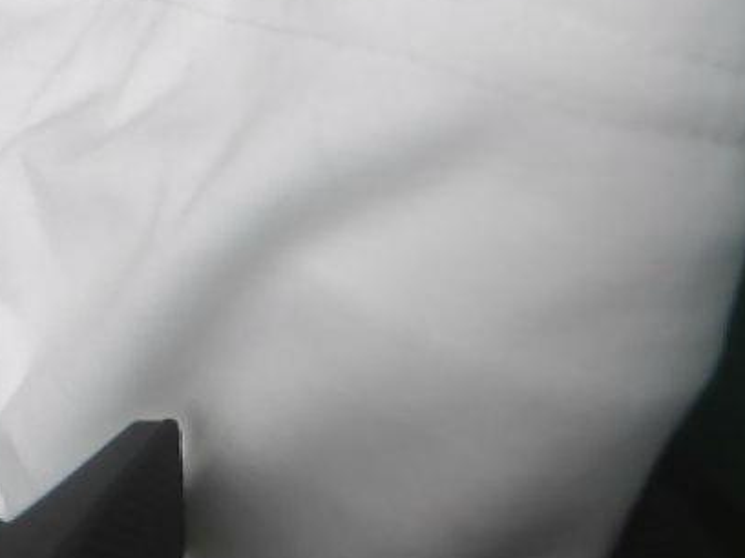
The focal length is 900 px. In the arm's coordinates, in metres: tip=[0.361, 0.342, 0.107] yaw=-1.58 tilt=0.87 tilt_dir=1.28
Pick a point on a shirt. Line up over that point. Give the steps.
Shirt: pixel (400, 221)
Where the gripper would land: (389, 488)
Gap right in the picture ≈ 0.013 m
Gap up in the picture ≈ 0.038 m
Picture right, in the arm's axes = (cos(yaw), sin(yaw)) = (cos(-1.58), sin(-1.58)) = (-0.009, -1.000)
Picture up, in the arm's axes = (-sin(yaw), cos(yaw)) = (1.000, -0.009)
Move = gap right × picture right + gap up × picture up = 0.013 × (-0.009, -1.000) + 0.038 × (1.000, -0.009) = (0.038, -0.013) m
Target = tip + move = (0.361, 0.342) + (0.038, -0.013) = (0.399, 0.329) m
Length of the move = √(0.038² + (-0.013)²) = 0.040 m
Lined up before the move (within 0.02 m)? 0.040 ≥ 0.02, so no
